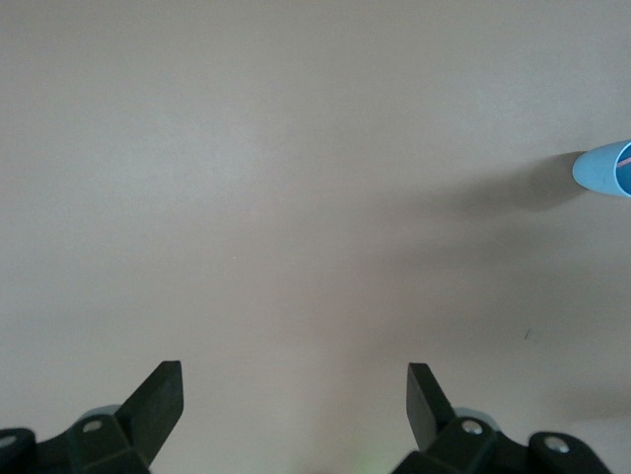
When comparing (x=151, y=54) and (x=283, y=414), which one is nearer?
(x=151, y=54)

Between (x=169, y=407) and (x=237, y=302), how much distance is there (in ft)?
1.626

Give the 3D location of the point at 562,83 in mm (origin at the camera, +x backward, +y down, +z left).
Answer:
(-561, -234, -361)

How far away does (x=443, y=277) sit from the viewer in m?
0.614

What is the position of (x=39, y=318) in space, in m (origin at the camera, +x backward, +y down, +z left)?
(-0.636, 0.129, 0.468)

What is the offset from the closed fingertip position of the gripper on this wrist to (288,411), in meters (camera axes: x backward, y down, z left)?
(-0.494, 0.231, 0.042)

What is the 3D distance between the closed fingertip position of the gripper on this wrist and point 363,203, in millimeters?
455

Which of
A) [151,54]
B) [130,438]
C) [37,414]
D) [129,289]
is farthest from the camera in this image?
[37,414]

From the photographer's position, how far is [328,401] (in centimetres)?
65.4

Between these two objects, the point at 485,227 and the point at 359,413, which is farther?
the point at 359,413

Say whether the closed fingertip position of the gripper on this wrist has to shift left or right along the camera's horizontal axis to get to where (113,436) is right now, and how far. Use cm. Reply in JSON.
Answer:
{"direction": "left", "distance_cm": 4.4}

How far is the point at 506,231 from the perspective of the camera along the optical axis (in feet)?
1.967

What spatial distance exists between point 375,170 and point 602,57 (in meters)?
0.366

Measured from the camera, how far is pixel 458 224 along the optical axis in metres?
0.599

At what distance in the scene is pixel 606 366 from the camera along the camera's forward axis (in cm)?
63.5

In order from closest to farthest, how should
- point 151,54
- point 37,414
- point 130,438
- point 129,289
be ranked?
point 130,438 → point 151,54 → point 129,289 → point 37,414

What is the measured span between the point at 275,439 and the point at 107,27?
71.2 centimetres

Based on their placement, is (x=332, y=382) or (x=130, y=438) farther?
(x=332, y=382)

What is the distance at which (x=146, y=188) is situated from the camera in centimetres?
59.6

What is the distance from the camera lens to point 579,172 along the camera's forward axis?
1.858ft

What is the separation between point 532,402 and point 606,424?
0.442ft

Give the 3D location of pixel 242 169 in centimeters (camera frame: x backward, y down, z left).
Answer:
(-58.9, -11.1, 11.8)

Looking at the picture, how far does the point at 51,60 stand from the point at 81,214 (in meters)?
0.231

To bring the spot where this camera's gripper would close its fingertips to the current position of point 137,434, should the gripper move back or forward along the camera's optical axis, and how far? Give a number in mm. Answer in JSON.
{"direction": "back", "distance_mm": 48}

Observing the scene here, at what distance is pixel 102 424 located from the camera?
0.347 feet

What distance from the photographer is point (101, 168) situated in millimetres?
591

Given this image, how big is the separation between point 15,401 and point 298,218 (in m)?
0.592
